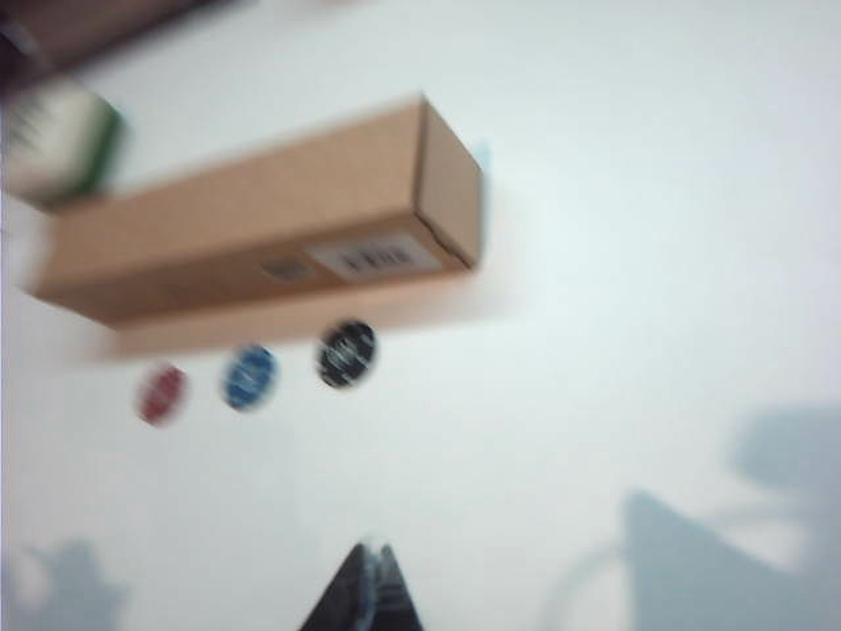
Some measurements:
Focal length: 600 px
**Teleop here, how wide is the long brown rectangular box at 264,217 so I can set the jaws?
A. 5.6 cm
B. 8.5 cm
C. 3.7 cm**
B

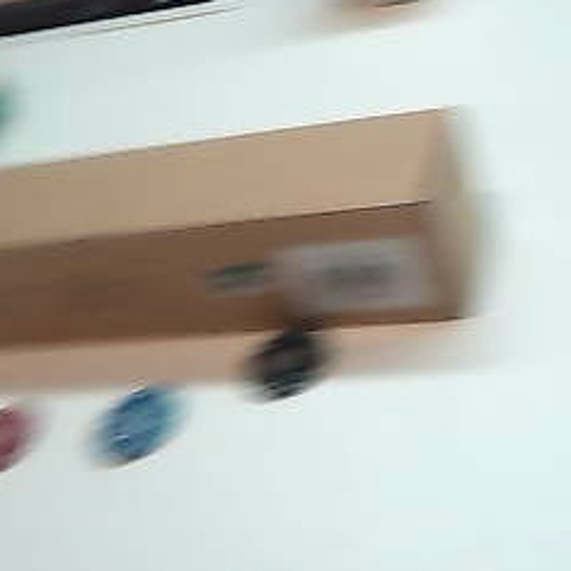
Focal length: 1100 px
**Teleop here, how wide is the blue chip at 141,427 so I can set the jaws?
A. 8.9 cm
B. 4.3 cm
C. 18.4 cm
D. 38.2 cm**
B

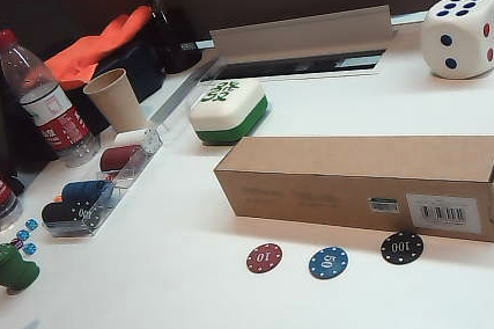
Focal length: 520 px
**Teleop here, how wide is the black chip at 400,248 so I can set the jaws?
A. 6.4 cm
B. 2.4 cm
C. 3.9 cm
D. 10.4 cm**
C

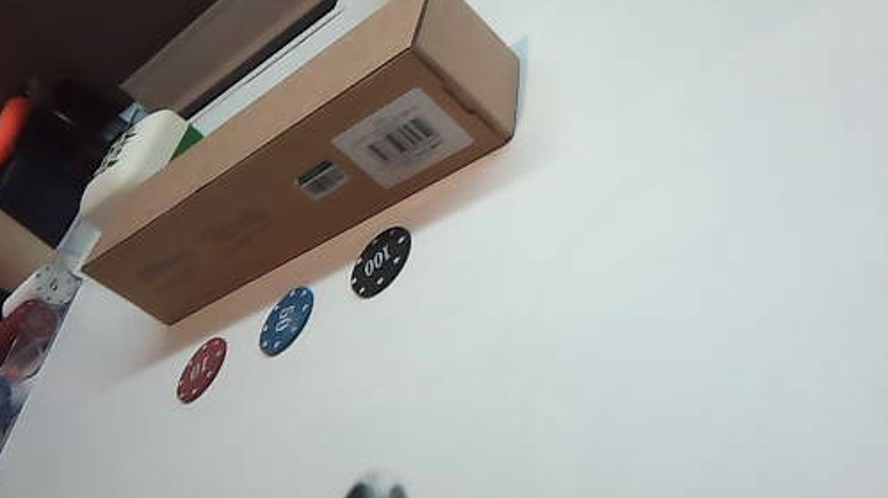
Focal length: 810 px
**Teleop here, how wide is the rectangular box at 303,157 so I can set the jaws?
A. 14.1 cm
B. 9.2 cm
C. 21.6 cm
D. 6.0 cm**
B

